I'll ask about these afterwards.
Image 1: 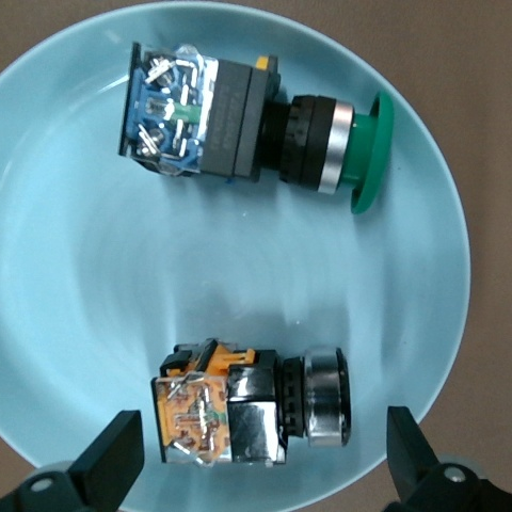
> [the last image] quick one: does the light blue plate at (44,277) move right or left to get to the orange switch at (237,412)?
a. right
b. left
a. right
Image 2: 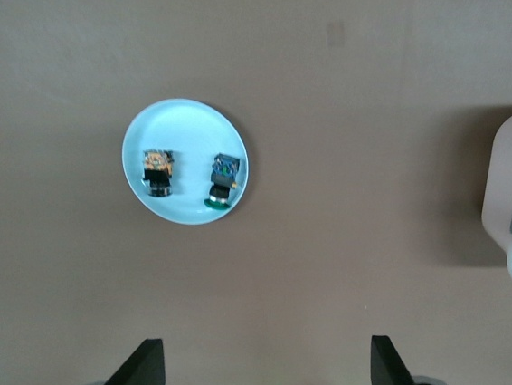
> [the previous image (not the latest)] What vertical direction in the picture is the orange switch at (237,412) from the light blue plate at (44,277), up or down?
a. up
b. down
b. down
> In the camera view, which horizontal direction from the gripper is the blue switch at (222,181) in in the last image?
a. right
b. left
b. left
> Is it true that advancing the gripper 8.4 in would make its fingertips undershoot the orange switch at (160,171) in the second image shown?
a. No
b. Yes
b. Yes
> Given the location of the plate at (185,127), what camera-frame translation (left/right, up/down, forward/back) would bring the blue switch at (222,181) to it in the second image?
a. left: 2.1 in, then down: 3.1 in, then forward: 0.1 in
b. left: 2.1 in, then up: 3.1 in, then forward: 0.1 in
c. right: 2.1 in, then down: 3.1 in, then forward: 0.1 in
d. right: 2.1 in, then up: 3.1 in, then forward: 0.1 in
b. left: 2.1 in, then up: 3.1 in, then forward: 0.1 in
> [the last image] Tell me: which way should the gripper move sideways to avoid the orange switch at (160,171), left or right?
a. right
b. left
a. right
